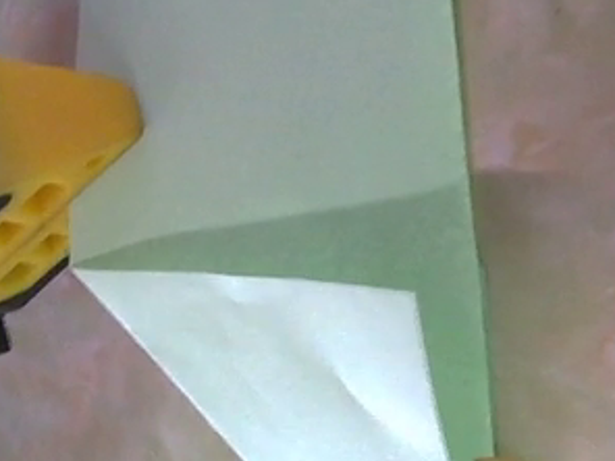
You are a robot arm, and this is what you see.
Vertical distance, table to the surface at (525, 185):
0.000 m
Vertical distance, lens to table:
0.129 m
